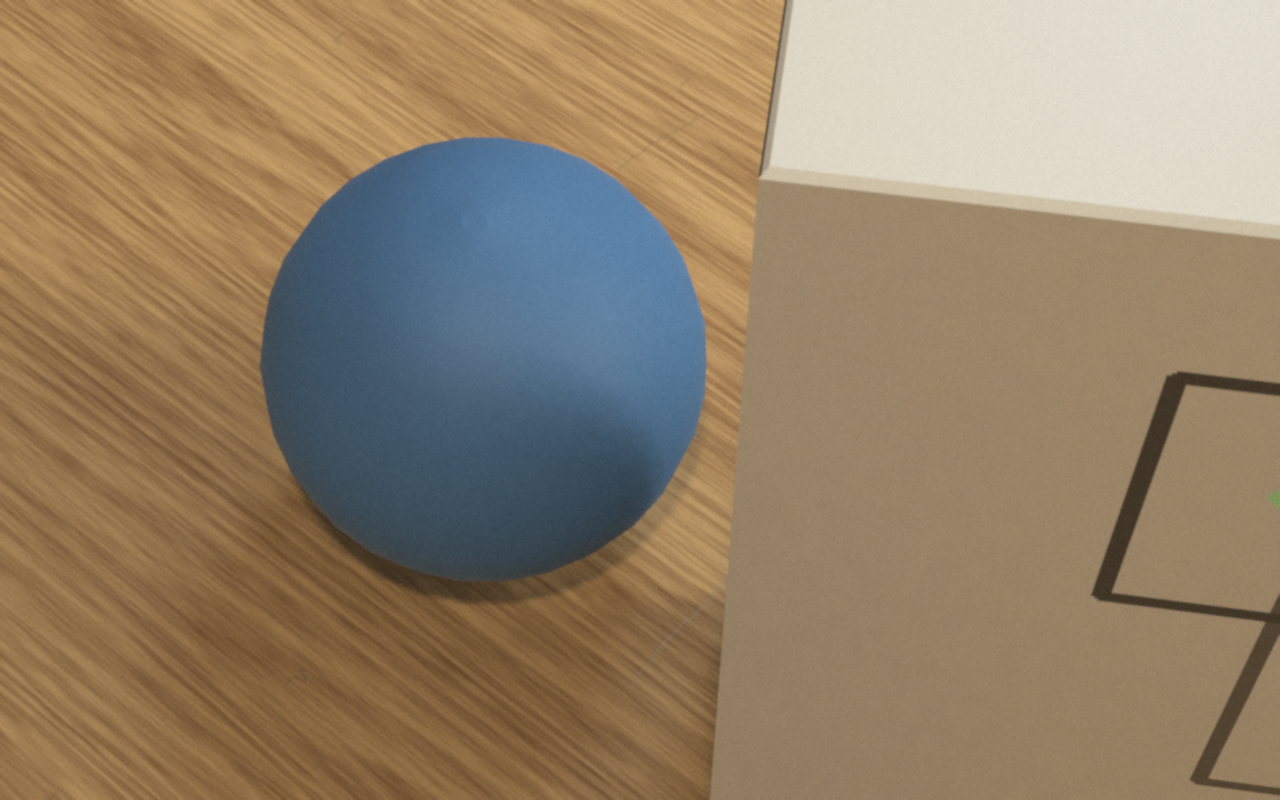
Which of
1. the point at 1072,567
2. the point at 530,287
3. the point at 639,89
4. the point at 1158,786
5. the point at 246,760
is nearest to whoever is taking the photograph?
the point at 1072,567

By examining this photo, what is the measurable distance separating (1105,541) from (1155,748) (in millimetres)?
45

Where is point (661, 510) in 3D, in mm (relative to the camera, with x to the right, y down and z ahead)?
(3, 18, 372)

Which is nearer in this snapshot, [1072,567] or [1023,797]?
[1072,567]

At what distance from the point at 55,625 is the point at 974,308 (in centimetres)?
20.4

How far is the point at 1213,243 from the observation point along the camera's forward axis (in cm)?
18.8

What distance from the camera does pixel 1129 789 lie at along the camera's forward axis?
27.1cm

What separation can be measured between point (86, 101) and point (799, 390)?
24.2 cm

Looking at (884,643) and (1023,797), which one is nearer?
(884,643)

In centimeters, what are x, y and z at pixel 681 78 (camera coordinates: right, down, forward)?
(0.8, -5.9, 42.4)

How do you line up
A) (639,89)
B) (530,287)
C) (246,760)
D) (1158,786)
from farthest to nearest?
(639,89) → (246,760) → (530,287) → (1158,786)

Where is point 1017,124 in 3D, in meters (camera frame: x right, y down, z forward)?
(0.031, -0.023, 0.192)

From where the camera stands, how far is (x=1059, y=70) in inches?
7.68

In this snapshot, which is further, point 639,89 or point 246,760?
point 639,89

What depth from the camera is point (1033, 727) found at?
0.262 metres

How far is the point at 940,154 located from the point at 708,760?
0.175 metres

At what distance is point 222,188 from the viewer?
0.408 meters

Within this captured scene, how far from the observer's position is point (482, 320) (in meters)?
0.314

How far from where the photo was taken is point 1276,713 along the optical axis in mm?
251

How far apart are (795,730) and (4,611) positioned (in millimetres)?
148

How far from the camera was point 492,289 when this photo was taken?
31.5 cm

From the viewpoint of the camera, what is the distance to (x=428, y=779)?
345mm
